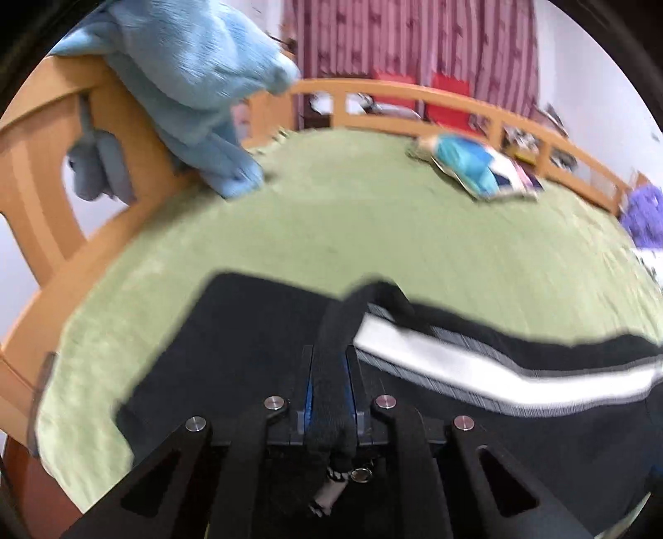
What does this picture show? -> A gripper grasps a black garment with a white stripe on a bed covered in light green fabric.
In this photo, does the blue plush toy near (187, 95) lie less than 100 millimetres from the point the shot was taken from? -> No
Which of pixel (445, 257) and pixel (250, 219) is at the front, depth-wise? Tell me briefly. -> Pixel (445, 257) is nearer.
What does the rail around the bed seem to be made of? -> Light-colored wood
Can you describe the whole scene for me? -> A black gripper is holding a piece of black clothing with a white stripe over a bed with a light green cover. The bed has a wooden rail around it, with a fuzzy light blue item draped over the left side and a colorful pillow near the far side. Patterned pinkish-purple curtains hang in the background.
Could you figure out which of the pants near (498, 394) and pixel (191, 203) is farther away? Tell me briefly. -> pixel (191, 203)
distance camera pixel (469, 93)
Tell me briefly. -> Roughly 1369 millimetres.
